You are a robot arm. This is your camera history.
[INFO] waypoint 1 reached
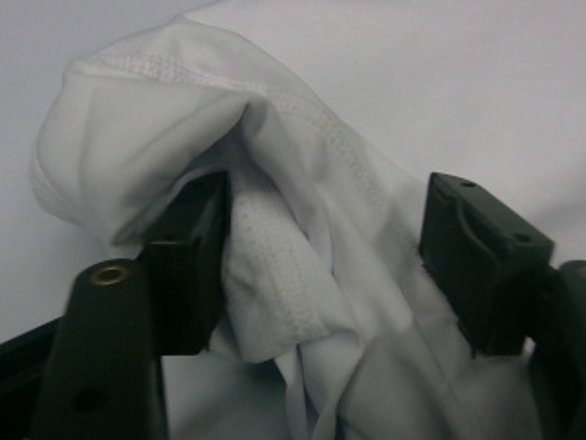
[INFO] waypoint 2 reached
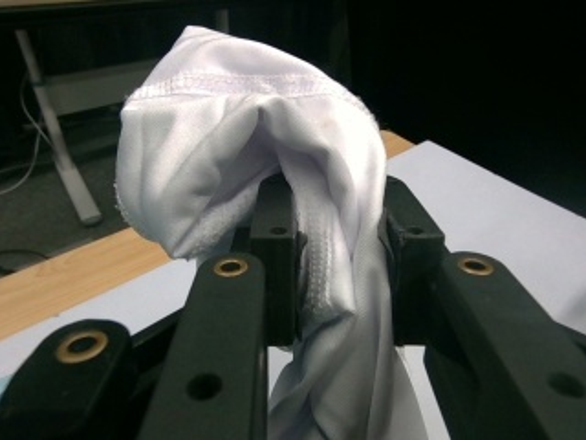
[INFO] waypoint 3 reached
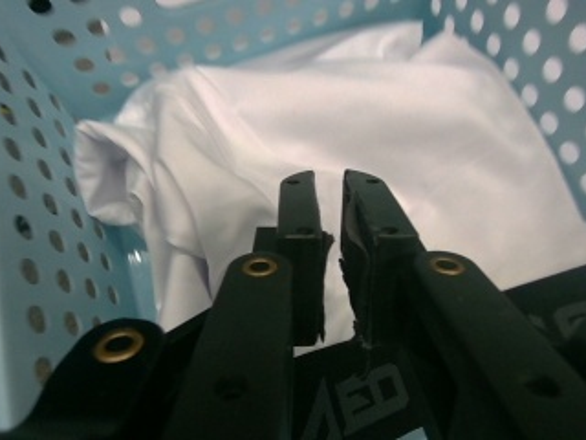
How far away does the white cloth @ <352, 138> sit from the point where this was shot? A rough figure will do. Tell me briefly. Somewhere near 9 inches.
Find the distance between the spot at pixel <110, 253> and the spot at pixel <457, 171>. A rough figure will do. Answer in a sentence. It comes to 8 inches.
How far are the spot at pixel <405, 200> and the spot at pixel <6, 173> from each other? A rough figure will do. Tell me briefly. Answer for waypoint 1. Close to 4 inches.
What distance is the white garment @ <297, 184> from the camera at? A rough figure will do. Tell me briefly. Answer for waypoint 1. 3 inches or so.
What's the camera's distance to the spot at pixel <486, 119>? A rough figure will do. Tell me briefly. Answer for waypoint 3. Depth: 9 inches.
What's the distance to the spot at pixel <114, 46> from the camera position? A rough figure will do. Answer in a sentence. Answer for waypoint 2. I'd estimate 76 inches.
